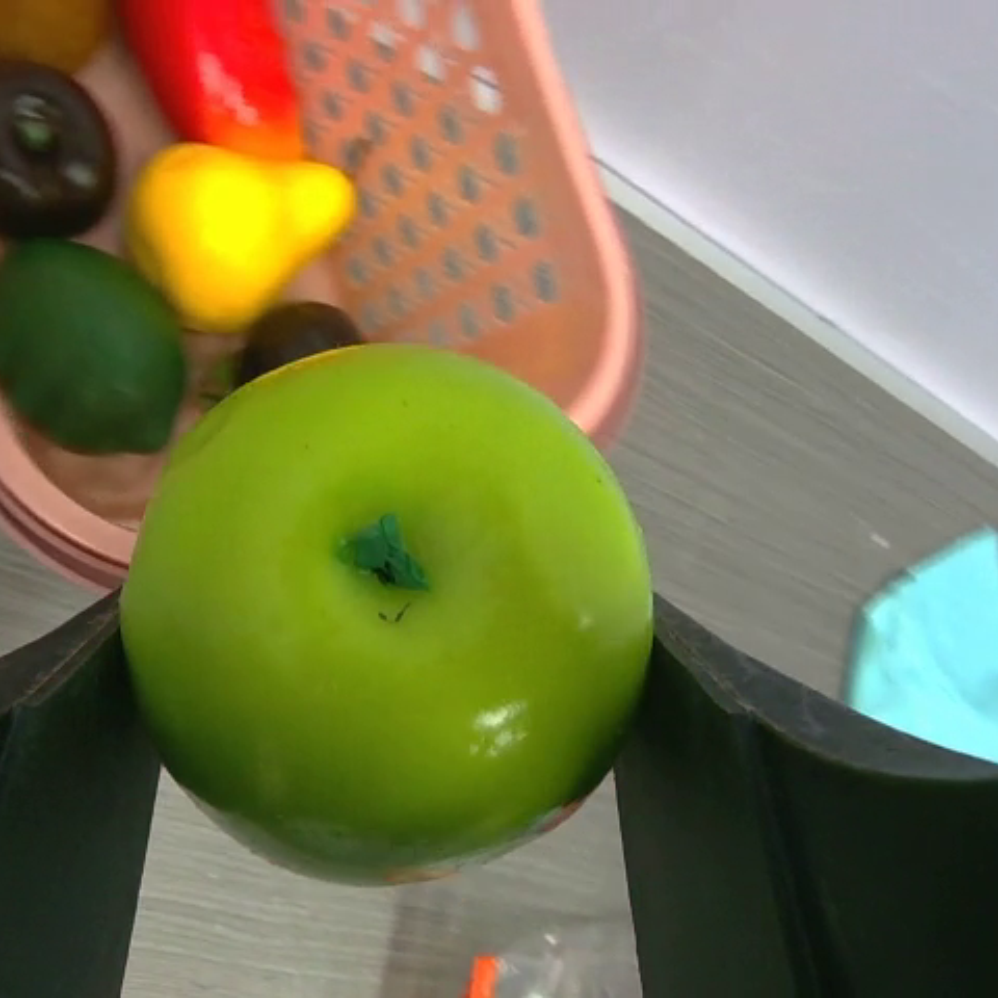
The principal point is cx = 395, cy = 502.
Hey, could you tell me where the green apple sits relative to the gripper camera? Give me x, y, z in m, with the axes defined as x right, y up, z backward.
(-0.001, -0.012, -0.096)
